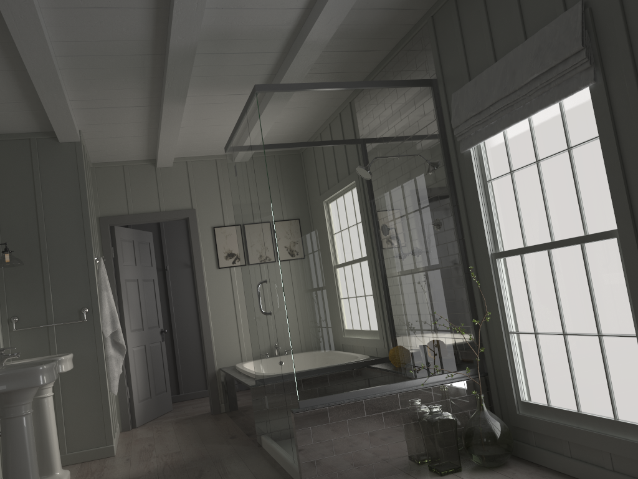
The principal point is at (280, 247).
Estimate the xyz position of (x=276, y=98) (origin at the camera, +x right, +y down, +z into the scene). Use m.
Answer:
(-0.02, -0.90, 3.32)

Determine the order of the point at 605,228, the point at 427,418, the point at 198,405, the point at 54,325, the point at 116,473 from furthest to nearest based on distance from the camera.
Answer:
the point at 198,405, the point at 54,325, the point at 116,473, the point at 427,418, the point at 605,228

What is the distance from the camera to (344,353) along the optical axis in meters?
3.21

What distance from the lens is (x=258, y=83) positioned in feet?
14.2

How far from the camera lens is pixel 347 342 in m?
3.23

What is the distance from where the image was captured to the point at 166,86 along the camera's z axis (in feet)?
12.8

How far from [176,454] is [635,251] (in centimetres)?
345

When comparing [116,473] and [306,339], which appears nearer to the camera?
[306,339]

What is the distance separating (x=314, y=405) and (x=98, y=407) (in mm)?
2285

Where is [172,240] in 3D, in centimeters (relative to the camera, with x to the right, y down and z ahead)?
(-142, -10, 721)

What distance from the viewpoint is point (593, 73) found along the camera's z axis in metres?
2.35

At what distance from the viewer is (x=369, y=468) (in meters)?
3.12

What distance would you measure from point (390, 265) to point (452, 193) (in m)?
0.64

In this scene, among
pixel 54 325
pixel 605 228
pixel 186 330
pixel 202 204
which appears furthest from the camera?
pixel 186 330

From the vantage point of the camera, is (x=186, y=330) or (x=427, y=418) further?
(x=186, y=330)

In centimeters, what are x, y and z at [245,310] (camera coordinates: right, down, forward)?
(-38, 68, 601)

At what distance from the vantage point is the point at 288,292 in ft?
10.4

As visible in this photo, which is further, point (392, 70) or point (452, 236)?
point (392, 70)

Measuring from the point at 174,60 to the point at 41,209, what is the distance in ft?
6.38

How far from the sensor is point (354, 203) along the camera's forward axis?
3.35m

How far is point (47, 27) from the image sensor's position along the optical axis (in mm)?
3124

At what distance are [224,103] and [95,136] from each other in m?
1.28

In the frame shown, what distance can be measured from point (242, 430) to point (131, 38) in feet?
10.8
